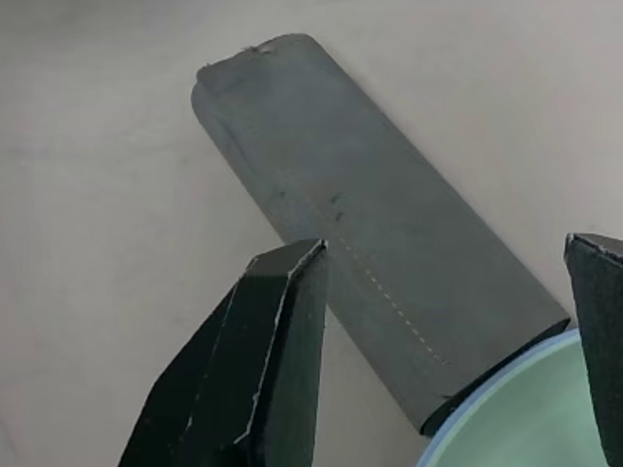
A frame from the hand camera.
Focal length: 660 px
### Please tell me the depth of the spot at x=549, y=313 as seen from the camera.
12.1 centimetres.

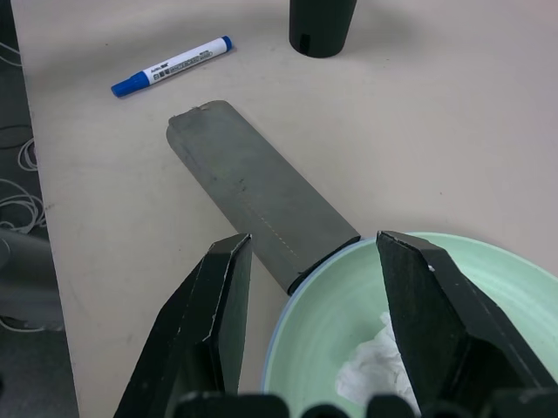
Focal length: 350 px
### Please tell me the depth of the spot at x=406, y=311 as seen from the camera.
7.8 centimetres.

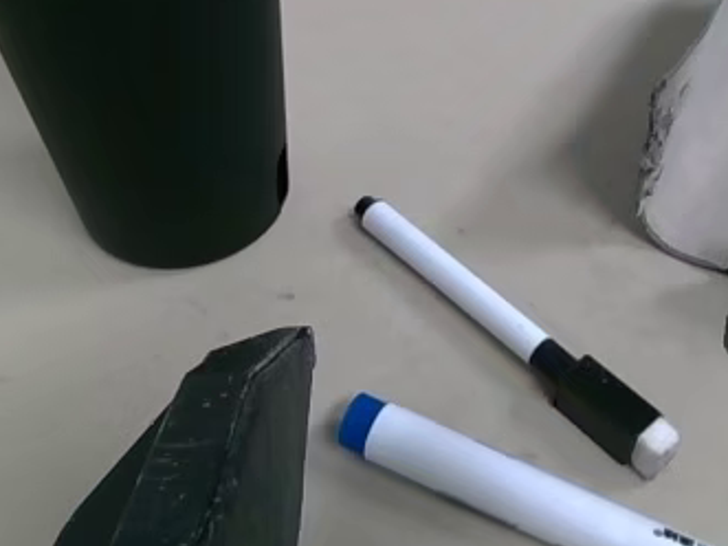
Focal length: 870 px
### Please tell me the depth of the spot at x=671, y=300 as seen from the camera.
21.2 centimetres.

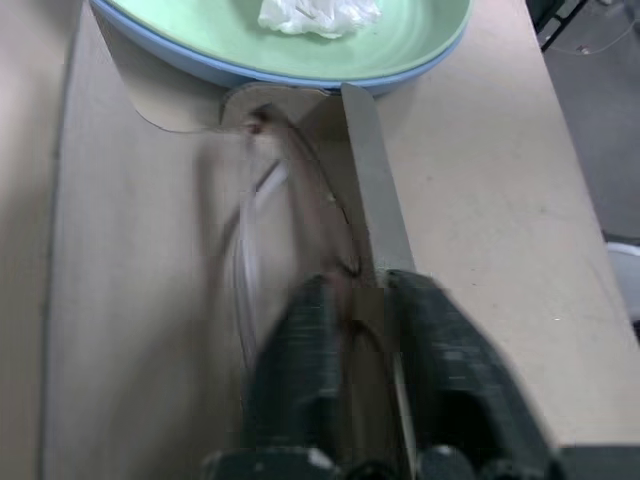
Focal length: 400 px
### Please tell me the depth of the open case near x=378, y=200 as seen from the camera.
11.4 centimetres.

